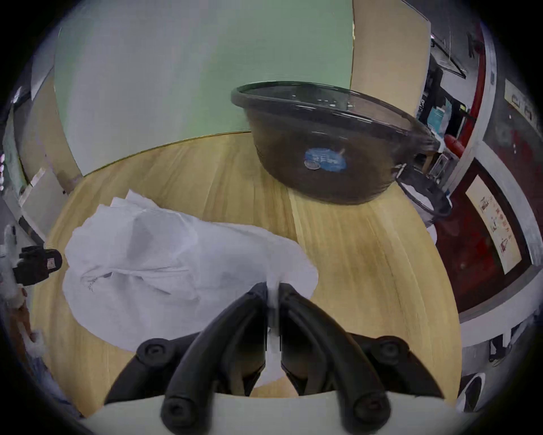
am i right that point 395,320 is further from camera than point 182,156
True or false?

False

So how far away from us is point 365,146 in this picture? [inches] Digits only.

5.6

What's the camera's distance to point 314,132? [inches] Digits only.

6.0

So how far away from us is point 407,274 in this picture? [inches] Digits only.

6.6

